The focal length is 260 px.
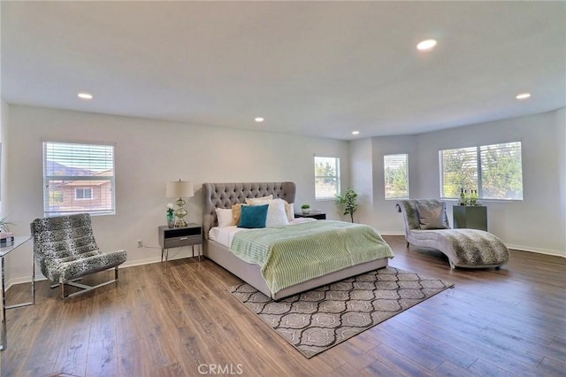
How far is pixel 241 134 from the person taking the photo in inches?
213

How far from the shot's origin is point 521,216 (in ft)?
15.9

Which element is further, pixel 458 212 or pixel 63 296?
pixel 458 212

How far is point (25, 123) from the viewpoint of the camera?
3.64 m

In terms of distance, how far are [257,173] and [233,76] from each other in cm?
301

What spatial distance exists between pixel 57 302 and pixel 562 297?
5.69 m

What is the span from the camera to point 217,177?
5117mm

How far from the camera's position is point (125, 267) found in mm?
4203

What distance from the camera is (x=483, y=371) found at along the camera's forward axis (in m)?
1.79

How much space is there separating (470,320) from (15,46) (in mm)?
4650

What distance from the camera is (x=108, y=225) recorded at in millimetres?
4141

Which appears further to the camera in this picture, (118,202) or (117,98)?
(118,202)

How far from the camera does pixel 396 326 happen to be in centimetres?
238

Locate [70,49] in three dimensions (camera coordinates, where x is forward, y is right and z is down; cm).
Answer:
(216, -179, -117)

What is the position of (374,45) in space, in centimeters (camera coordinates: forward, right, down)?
(219, 78, -122)

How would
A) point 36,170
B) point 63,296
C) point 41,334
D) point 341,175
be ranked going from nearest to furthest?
point 41,334
point 63,296
point 36,170
point 341,175

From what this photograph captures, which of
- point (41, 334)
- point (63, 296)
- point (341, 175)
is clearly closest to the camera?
point (41, 334)

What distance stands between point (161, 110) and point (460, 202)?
587 cm

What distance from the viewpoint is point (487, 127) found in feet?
17.1

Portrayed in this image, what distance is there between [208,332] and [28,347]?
1.43m

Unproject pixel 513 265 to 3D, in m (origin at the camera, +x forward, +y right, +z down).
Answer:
(4.00, 3.59, 1.19)

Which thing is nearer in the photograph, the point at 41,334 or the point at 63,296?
the point at 41,334

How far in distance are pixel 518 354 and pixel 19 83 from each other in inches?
211
